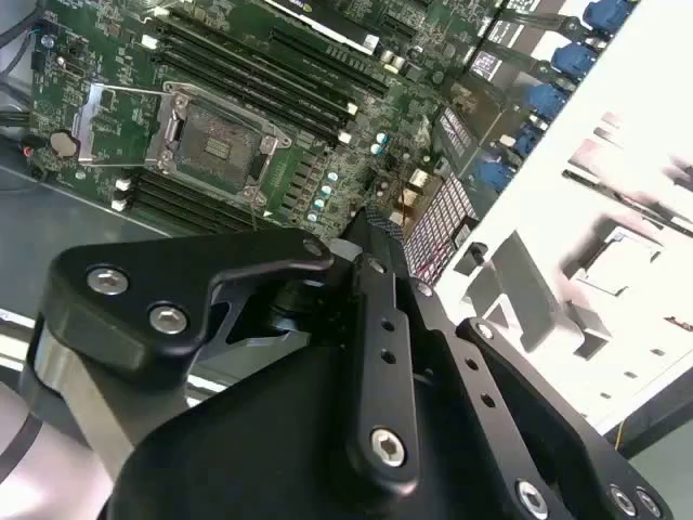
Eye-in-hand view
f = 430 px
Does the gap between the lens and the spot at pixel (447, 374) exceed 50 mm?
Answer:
Yes
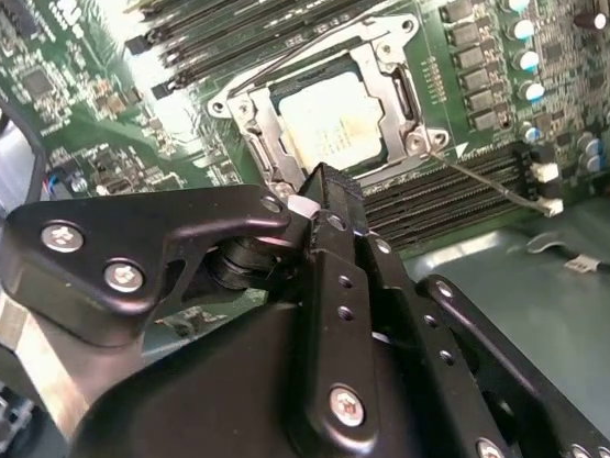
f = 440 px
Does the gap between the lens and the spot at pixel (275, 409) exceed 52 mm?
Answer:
Yes
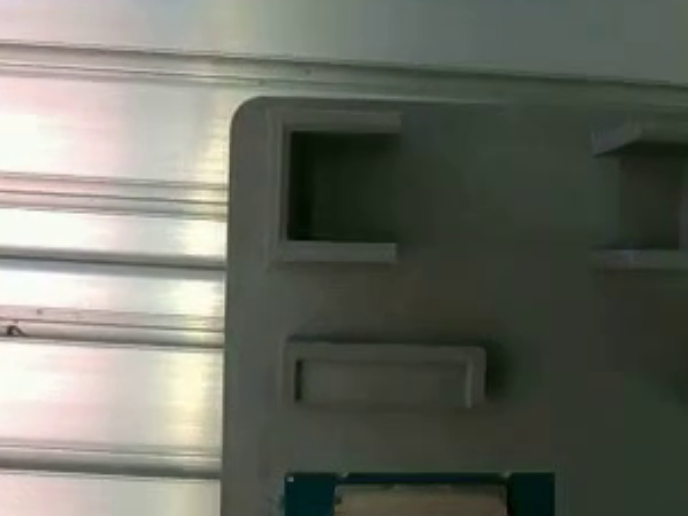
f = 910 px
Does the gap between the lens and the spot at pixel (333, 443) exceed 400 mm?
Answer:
No
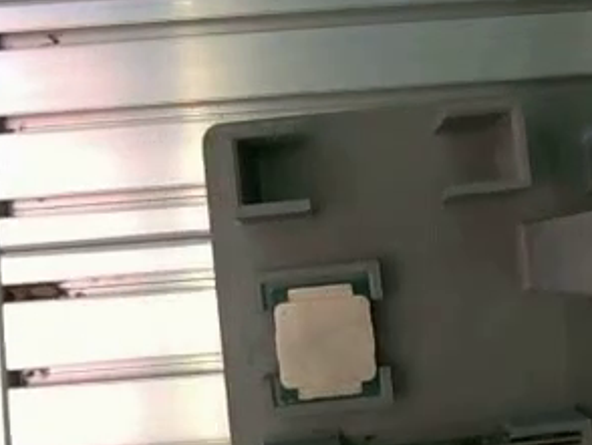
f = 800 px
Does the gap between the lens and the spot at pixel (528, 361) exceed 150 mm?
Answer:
Yes
